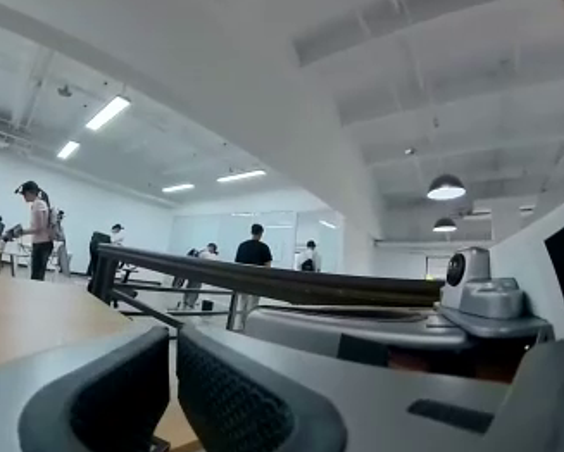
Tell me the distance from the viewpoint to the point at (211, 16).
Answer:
Close to 201.2cm.
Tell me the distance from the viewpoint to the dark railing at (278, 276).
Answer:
Close to 68.9cm.
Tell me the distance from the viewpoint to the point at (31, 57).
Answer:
Close to 212.7cm.
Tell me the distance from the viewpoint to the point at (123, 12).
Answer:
Close to 124.2cm.
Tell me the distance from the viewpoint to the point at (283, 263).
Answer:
Close to 575.9cm.
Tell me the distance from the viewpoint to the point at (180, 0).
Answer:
Close to 168.0cm.
